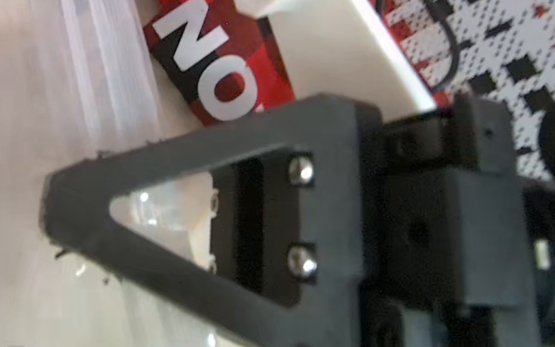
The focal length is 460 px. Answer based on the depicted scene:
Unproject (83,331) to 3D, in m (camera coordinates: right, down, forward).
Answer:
(-0.085, 0.065, 0.196)

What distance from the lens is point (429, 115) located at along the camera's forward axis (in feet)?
0.459

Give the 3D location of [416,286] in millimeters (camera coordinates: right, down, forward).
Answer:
(30, 24, 125)

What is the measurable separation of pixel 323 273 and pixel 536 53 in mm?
432

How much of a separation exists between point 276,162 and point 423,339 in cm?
5.0

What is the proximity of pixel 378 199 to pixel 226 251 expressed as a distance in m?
0.048

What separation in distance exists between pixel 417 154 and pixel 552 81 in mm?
406

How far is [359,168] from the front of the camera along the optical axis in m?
0.133

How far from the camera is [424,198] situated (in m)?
0.124

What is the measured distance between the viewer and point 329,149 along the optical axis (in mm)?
129

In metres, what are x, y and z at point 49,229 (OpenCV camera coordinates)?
(-0.051, 0.012, 0.096)

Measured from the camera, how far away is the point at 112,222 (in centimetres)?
10.2

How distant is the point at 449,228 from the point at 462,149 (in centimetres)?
1.9

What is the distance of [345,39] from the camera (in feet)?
0.525

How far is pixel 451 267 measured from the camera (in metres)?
0.118

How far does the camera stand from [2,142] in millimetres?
184

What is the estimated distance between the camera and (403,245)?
12.8 cm

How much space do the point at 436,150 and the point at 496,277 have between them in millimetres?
30
